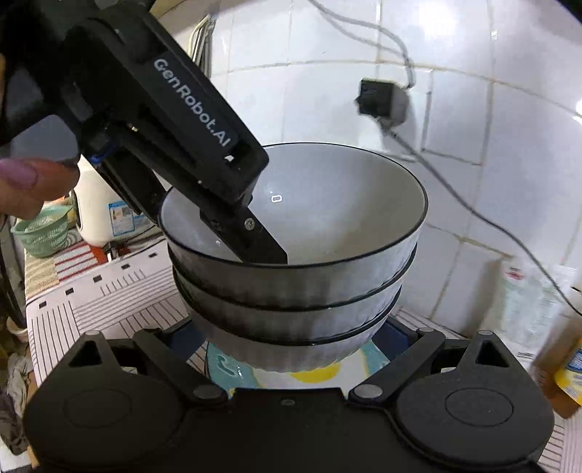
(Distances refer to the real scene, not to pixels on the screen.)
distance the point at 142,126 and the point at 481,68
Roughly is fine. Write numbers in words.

Thirty-five centimetres.

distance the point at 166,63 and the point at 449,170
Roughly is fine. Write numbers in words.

Thirty-three centimetres.

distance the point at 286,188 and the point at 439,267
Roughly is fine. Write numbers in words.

Twenty-eight centimetres.

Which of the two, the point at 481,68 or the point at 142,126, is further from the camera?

The point at 481,68.

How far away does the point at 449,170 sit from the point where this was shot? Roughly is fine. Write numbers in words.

Twenty-nine centimetres.

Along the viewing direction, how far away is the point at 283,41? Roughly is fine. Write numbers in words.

Thirty-six centimetres.

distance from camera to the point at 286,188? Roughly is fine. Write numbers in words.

Sixteen centimetres.

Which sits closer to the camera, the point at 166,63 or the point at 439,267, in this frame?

The point at 166,63.

